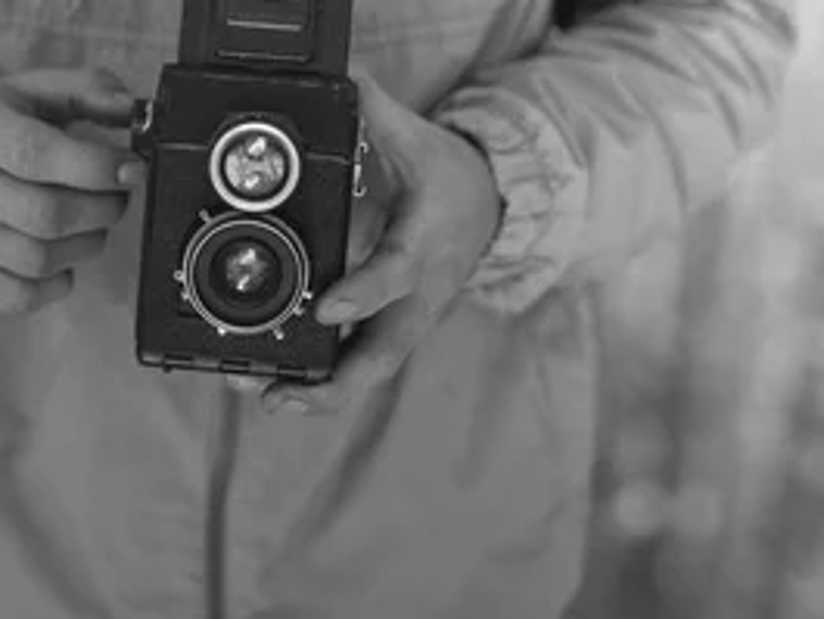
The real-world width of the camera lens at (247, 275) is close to 0.05 meters.
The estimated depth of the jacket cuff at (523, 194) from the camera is 1.48 meters.
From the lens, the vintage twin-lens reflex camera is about 1.38 meters away.
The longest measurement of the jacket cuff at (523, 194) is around 0.10 meters.
